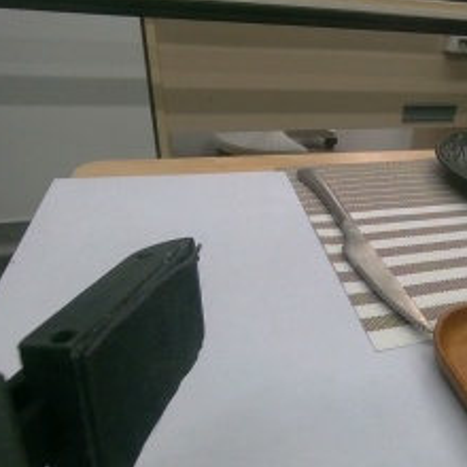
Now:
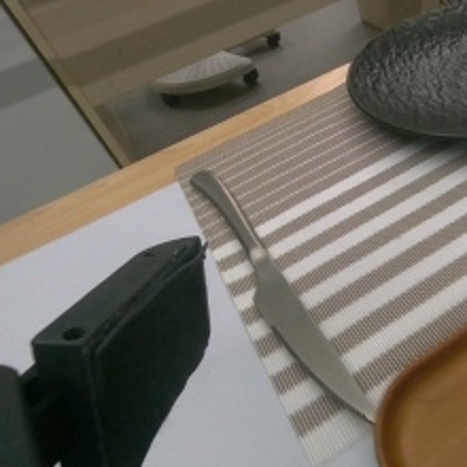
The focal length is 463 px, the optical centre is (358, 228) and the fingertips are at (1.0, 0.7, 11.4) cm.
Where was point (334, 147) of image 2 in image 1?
[413, 187]
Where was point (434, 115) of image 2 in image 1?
out of view
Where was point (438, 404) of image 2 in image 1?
out of view
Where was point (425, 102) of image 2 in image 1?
out of view
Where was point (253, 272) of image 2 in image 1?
[342, 235]
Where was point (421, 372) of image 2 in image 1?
out of view
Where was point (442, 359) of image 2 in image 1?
out of view
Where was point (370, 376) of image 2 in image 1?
[429, 314]
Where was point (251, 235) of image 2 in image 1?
[344, 215]
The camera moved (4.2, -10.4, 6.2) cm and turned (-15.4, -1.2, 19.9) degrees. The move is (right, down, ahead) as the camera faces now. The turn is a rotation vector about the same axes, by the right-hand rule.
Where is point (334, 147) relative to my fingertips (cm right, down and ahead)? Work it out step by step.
In image 1: (413, 187)
Lens distortion: small
Without the rotation = (413, 187) rotated by (15.4, 1.2, -19.9) degrees = (386, 38)
Disparity in y = 38 - 147 = -109 px
Pixels from centre = 38 - 228 = -190 px
Depth = (focal length * move down - pixels from centre * move ahead) / disparity = (463 * (-10.4) - (-190) * 6.2) / (-109) = (-4815.2 - (-1178)) / (-109) = -3637.2 / (-109) = 33.4 cm
Right of the camera = (x - centre x) * depth / focal length = (334 - 358) * 33.4 / 463 = -1.7 cm
Down from the camera = (y - centre y) * depth / focal length = (147 - 228) * 33.4 / 463 = -5.8 cm
Offset = (right, down, depth) - fingertips = (-1.7, -5.8, 33.4) - (1.0, 0.7, 11.4) = (-2.7, -6.5, 22.0) cm
Between the fingers? no
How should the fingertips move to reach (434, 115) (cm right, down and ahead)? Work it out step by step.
In image 1: out of view, so can't triangulate
Depth ~ 31.2 cm
Right of the camera = (x - centre x) * depth / focal length = (434 - 358) * 31.2 / 463 = 5.1 cm
Down from the camera = (y - centre y) * depth / focal length = (115 - 228) * 31.2 / 463 = -7.6 cm
Offset = (right, down, depth) - fingertips = (5.1, -7.6, 31.2) - (1.0, 0.7, 11.4) = (4.1, -8.3, 19.8) cm
Between the fingers? no
